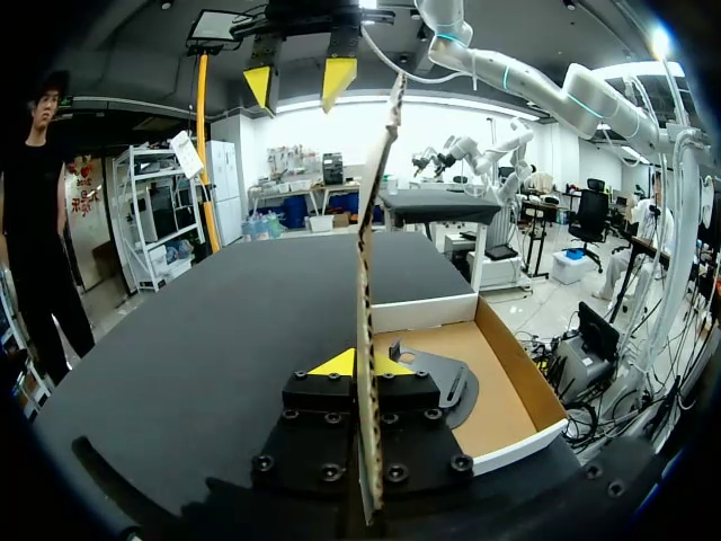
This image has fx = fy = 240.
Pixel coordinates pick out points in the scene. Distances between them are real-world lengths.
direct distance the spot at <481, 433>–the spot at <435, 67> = 5.20 metres.
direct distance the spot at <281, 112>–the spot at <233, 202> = 2.23 metres.
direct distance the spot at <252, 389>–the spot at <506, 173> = 2.22 metres.
